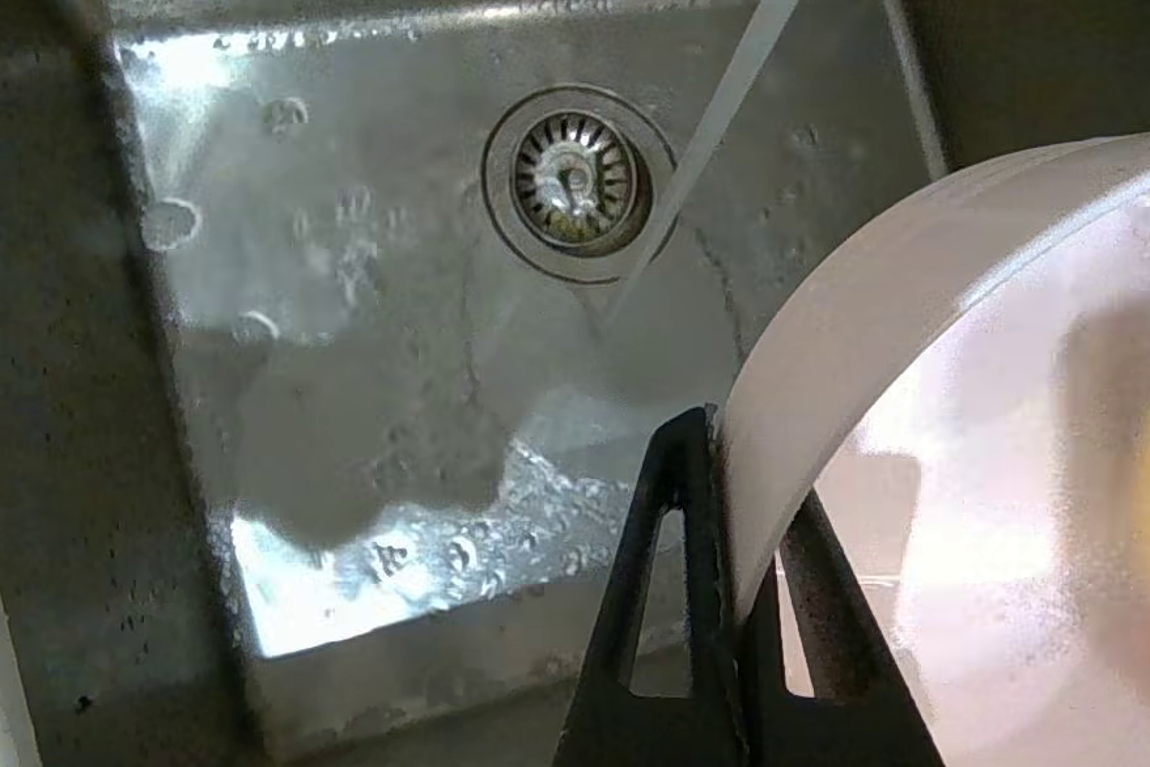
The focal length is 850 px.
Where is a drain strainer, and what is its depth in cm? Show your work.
Position in the image: (578, 162)
Edge pixels: (532, 263), (607, 93)
Size in pixels = √((607 − 532)² + (263 − 93)²) = 186 px
Real size ≈ 11.4 cm
Depth = focal length × real size / size in pixels = 850 × 11.4 / 186 = 52.1 cm
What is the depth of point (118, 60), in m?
0.436
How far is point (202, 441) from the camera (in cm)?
44.6
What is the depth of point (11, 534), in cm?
24.7
